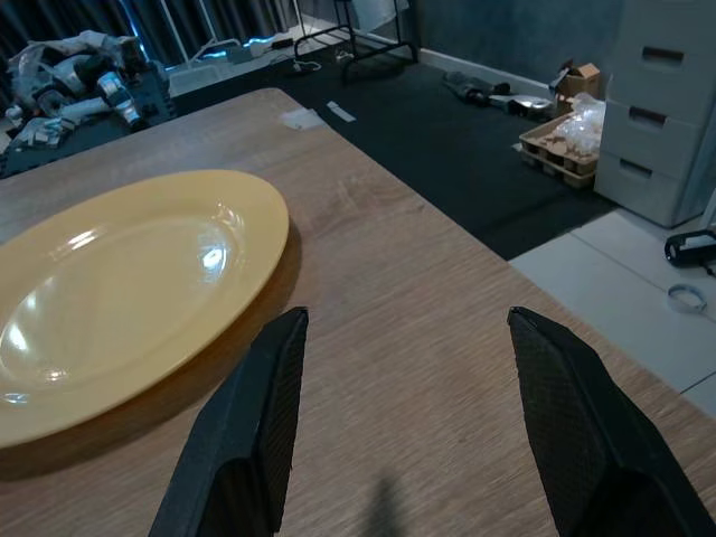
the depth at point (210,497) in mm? 61 mm.
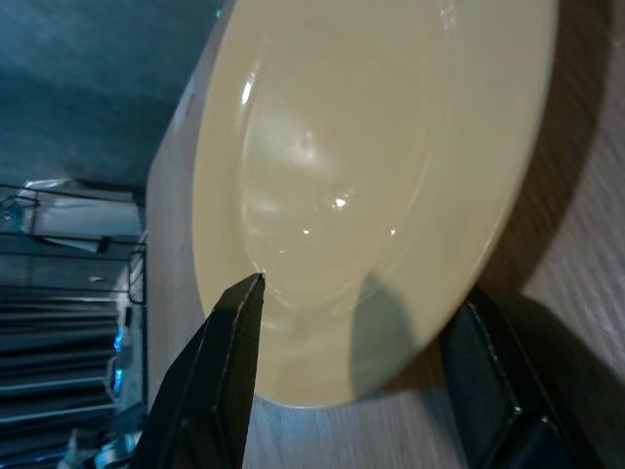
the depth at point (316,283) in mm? 143 mm.
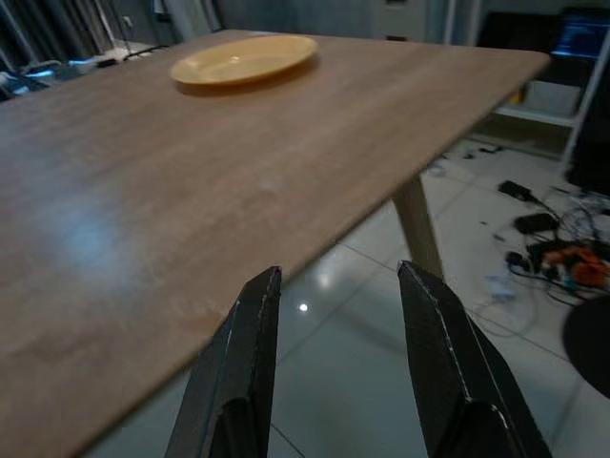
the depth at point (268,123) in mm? 352 mm.
